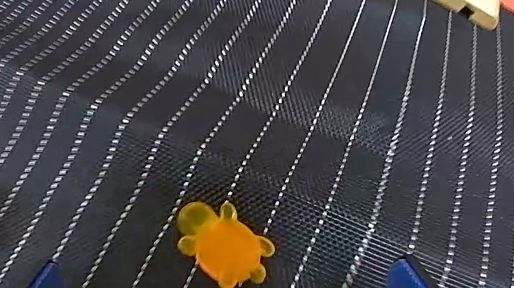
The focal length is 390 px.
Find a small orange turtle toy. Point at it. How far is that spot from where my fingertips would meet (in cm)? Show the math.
Where the fingertips would meet: at (226, 260), depth ≈ 12.9 cm
Small orange turtle toy: at (224, 240), depth ≈ 15.1 cm
Ahead = object depth - fingertip depth = 15.1 - 12.9 = 2.2 cm
Right of the fingertips ≈ -0.1 cm
Down from the fingertips ≈ -0.2 cm
Distance = sqrt(ahead^2 + right^2 + down^2) = sqrt(2.2^2 + (-0.1)^2 + (-0.2)^2) = 2.2 cm
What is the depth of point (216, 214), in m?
0.157
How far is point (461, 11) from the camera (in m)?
0.224
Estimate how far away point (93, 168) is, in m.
0.181
